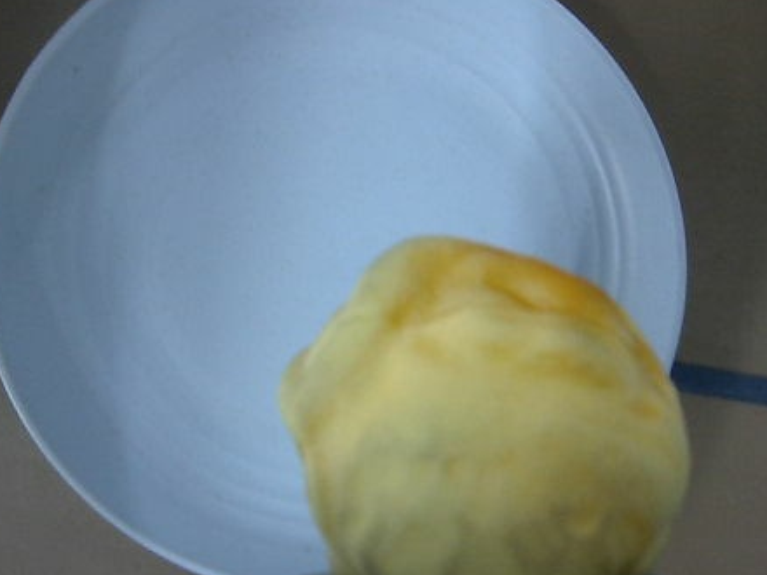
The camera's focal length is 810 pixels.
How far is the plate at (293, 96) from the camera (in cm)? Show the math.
Real size ≈ 19.6 cm
Opposite edges: (12, 400), (600, 45)
Apparent size = √((600 − 12)² + (400 − 45)²) = 687 px
Distance from the camera = focal length × real size / apparent size = 810 × 19.6 / 687 = 23.1 cm
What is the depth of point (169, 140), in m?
0.24
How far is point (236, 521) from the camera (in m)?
0.27
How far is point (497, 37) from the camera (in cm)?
22.6
